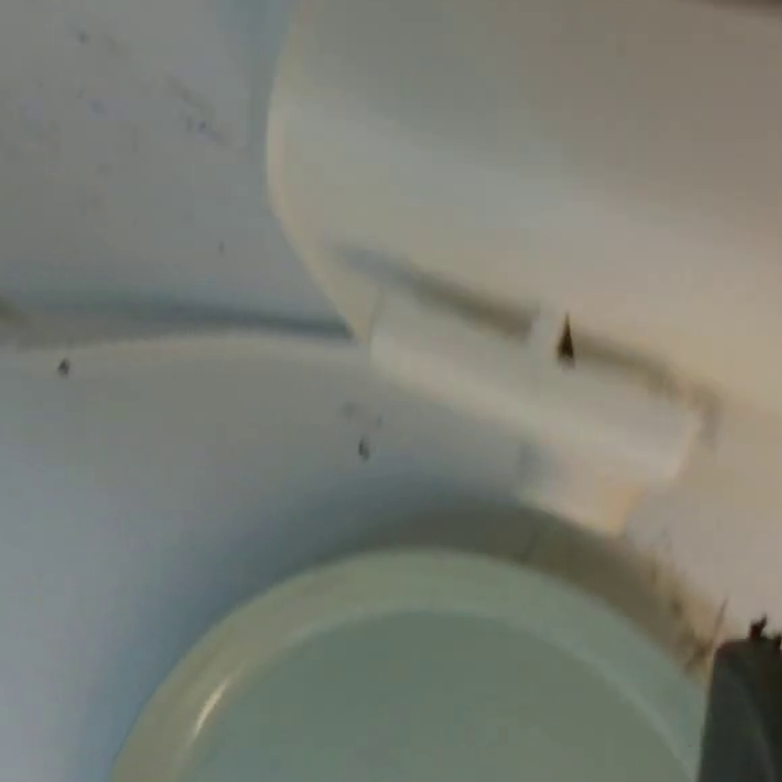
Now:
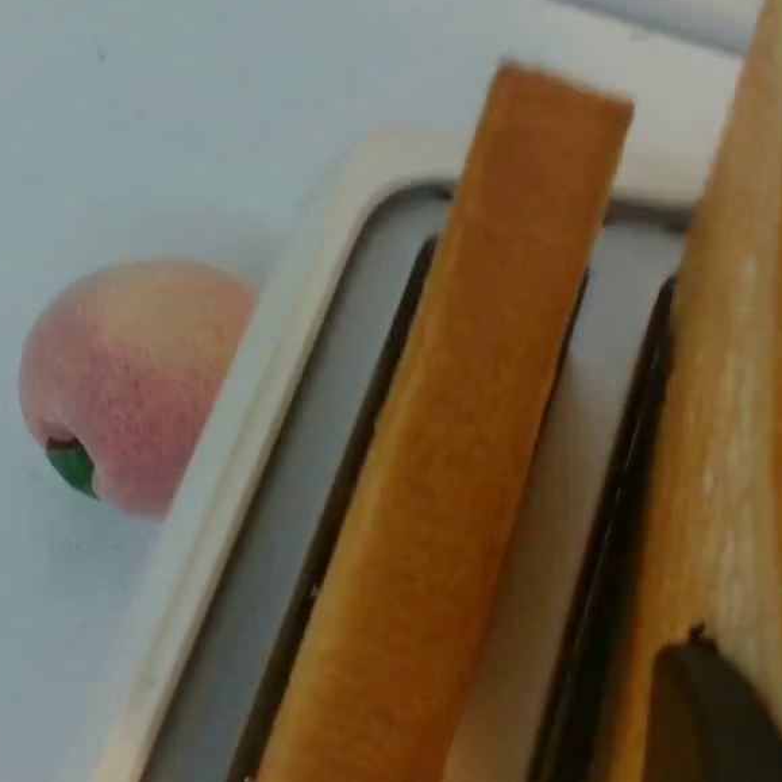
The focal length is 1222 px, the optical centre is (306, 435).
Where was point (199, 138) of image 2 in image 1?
out of view
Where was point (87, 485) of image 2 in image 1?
out of view
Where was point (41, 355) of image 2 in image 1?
out of view
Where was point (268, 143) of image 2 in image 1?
out of view
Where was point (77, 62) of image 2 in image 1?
out of view
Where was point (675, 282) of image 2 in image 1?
out of view
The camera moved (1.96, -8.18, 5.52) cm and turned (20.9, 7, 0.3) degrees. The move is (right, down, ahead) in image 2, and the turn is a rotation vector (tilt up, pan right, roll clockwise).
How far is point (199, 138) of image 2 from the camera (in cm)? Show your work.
Match in image 1: out of view, so can't triangulate
Depth ≈ 49.2 cm
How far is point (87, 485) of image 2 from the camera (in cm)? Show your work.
Match in image 1: out of view, so can't triangulate
Depth ≈ 38.5 cm
